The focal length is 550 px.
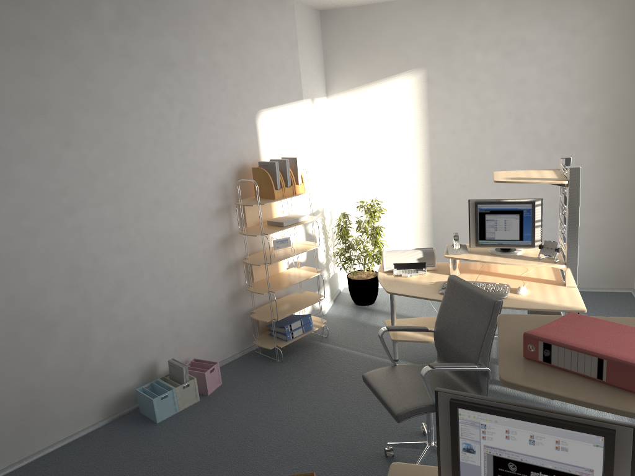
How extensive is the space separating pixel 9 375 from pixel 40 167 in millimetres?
1348

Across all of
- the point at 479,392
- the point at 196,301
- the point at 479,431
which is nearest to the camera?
the point at 479,431

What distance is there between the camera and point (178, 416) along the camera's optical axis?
4022 mm

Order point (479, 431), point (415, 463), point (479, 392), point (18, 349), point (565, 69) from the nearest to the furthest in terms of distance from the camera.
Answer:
point (479, 431)
point (479, 392)
point (415, 463)
point (18, 349)
point (565, 69)

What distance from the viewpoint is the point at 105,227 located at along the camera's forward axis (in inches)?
152

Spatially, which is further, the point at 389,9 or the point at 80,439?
the point at 389,9

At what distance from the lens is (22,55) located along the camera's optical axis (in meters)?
3.36

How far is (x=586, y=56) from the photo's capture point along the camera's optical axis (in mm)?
5045

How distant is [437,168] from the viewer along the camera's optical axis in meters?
5.70

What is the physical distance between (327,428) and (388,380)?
30.7 inches

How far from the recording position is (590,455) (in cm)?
143

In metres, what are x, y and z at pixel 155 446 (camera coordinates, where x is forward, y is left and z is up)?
(3.69, 1.09, -1.40)

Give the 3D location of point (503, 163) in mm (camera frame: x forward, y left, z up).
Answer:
(5506, -1860, 742)

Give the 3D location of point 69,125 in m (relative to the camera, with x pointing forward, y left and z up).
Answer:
(3.61, 1.63, 0.74)

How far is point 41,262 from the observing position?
358 centimetres

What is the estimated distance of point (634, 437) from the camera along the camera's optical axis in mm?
1381

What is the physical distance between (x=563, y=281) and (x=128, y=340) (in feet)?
10.5

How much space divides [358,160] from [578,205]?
268 cm

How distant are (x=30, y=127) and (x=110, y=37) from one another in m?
0.83

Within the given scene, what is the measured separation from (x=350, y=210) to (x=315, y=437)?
2983 millimetres

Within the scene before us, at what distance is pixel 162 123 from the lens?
4096 millimetres

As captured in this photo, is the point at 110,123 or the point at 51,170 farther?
the point at 110,123

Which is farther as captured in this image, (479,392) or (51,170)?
(51,170)
